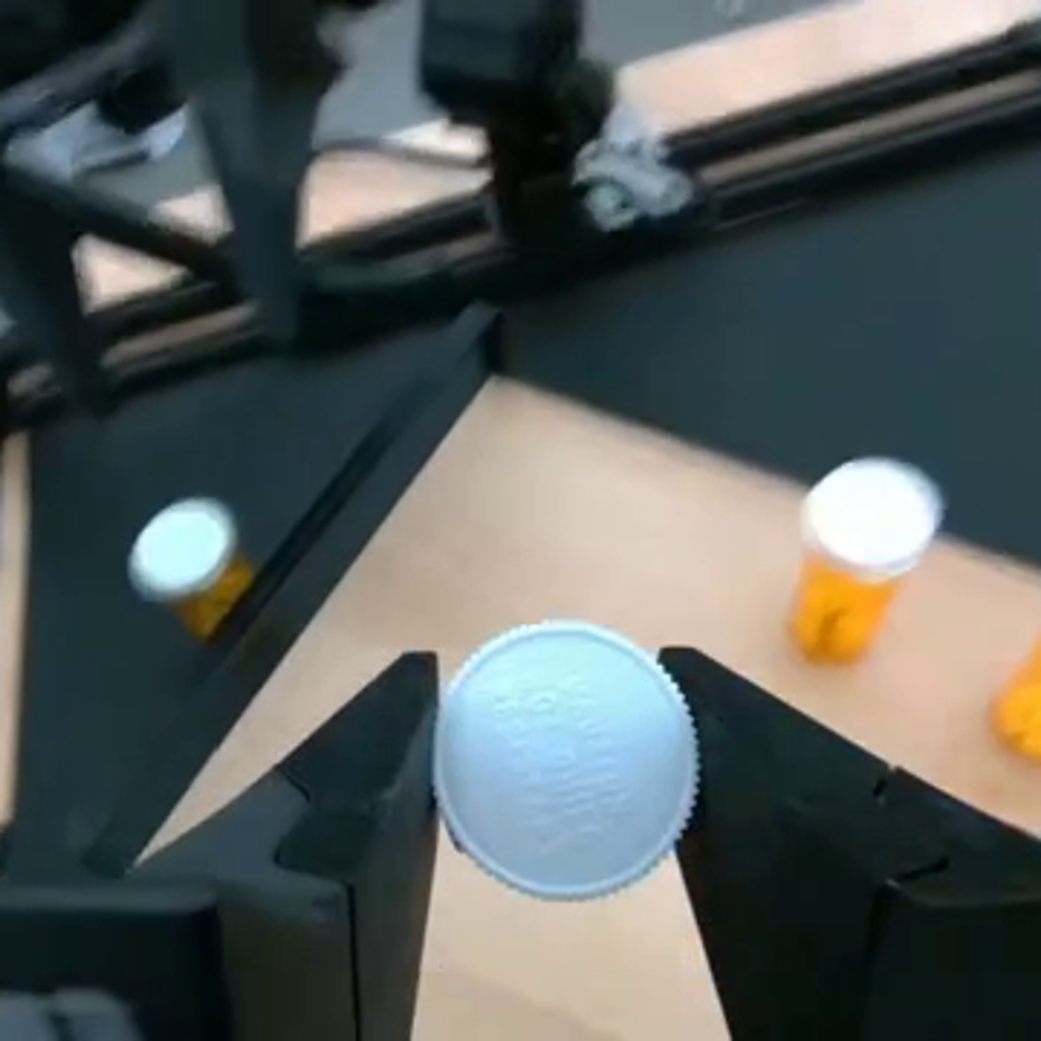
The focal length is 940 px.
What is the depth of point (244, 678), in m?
0.27
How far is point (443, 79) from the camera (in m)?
0.48
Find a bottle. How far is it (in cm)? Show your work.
Pixel: (565, 759)
Opposite edges: (565, 620), (565, 900)
Apparent size = 900 - 620 = 280 px
Actual size ~ 2.6 cm
Distance from the camera = focal length * actual size / apparent size = 940 * 2.6 / 280 = 8.7 cm
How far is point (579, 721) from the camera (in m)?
0.09
